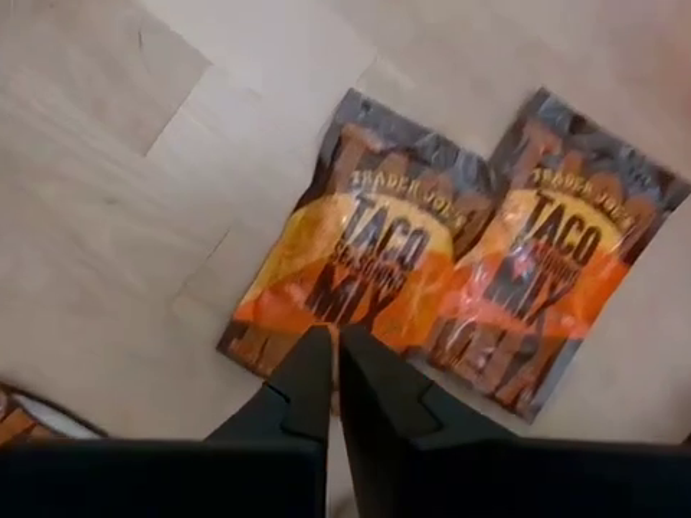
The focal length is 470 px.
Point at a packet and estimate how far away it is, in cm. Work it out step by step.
Pixel: (590, 202)
Edge pixels: (457, 375), (616, 137)
Apparent span = √((616 - 457)² + (375 - 137)²) = 286 px
True span ≈ 12.4 cm
Depth = focal length × true span / apparent span = 470 × 12.4 / 286 = 20.4 cm
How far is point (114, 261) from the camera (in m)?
0.20
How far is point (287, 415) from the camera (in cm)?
6.4
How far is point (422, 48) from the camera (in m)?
0.19
